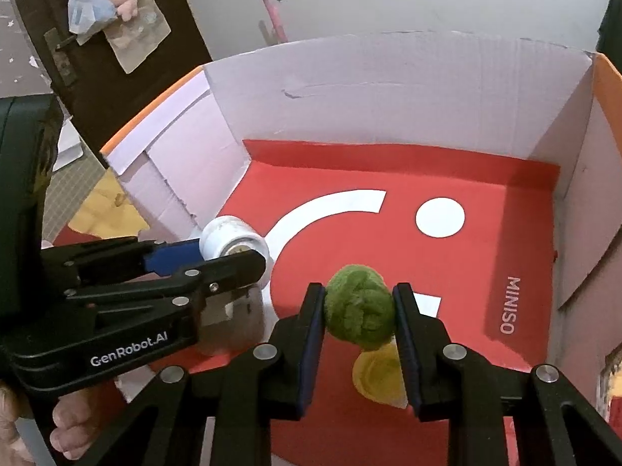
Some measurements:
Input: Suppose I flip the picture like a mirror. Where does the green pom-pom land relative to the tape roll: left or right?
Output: left
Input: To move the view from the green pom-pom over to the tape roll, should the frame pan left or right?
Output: left
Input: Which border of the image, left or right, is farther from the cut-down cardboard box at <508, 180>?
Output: left
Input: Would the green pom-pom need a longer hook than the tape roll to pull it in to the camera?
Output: no
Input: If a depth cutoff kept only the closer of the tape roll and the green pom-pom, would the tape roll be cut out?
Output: yes
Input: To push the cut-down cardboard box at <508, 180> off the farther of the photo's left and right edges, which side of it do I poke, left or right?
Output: right
